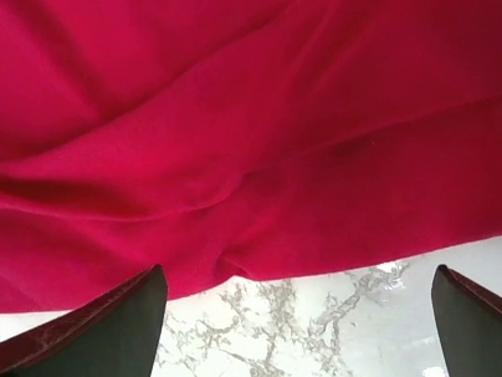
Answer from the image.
Input: Along the approach vector, what's the offset from the TCP to the red cloth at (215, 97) (mm)? Roughly is fine.
Output: 70 mm
Input: Should the end effector go left or right so it's aligned with the red cloth?
Output: Left
